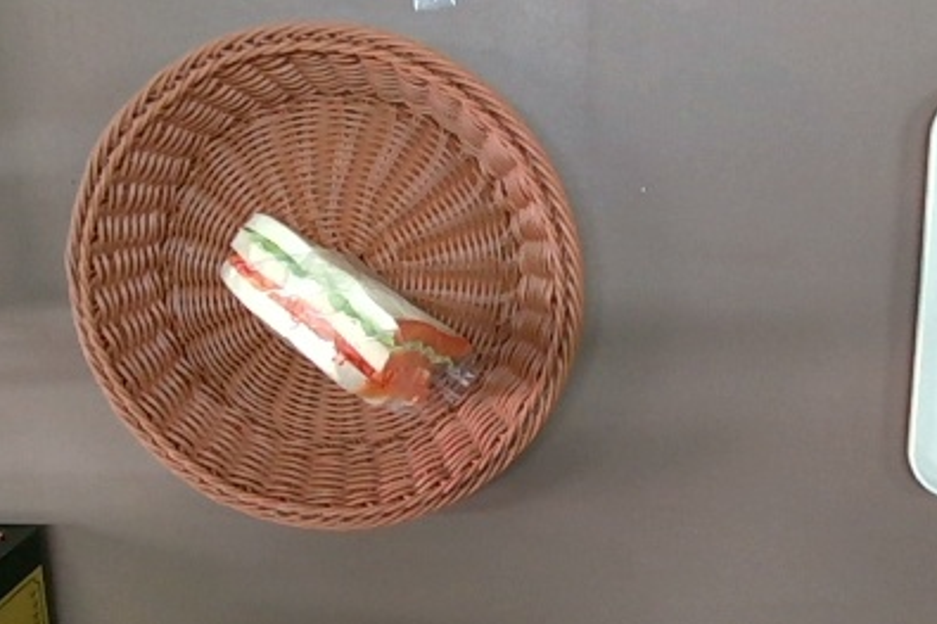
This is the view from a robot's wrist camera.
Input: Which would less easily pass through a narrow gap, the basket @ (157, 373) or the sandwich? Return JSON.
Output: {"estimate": "the basket"}
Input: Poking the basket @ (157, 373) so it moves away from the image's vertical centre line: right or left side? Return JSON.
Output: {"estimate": "right"}
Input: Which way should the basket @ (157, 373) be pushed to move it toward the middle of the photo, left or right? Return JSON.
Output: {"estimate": "right"}
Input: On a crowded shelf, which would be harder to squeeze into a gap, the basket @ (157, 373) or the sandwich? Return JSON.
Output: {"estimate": "the basket"}
